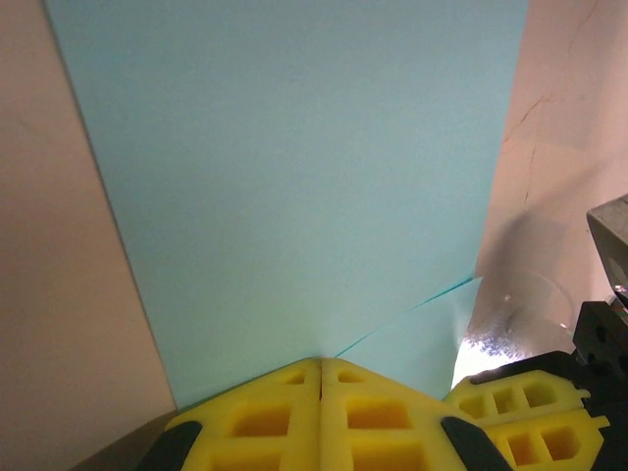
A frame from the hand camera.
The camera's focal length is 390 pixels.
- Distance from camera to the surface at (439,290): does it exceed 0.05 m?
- yep
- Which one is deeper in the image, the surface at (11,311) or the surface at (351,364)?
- the surface at (351,364)
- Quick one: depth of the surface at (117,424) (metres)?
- 0.063 m
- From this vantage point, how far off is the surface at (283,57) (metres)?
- 0.061 m
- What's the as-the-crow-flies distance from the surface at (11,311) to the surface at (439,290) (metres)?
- 0.108 m
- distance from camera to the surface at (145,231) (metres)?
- 0.055 m
